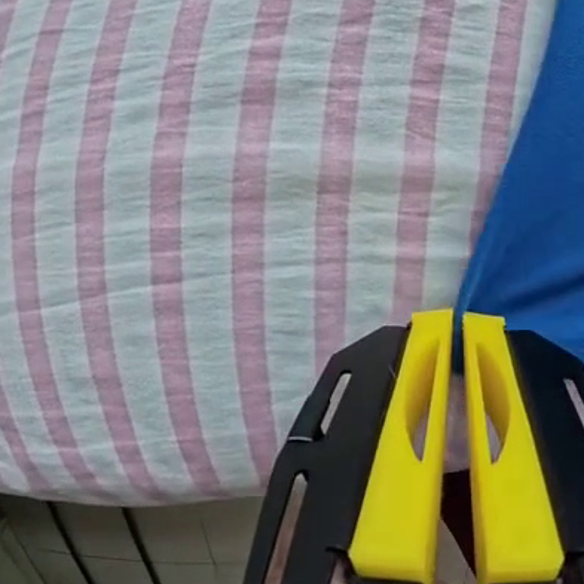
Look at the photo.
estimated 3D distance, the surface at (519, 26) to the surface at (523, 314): 15.6 cm.
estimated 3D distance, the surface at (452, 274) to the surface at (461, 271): 0.5 cm.
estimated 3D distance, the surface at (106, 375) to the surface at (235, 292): 8.4 cm.
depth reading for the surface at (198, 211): 19.9 cm.
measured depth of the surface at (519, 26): 17.0 cm.
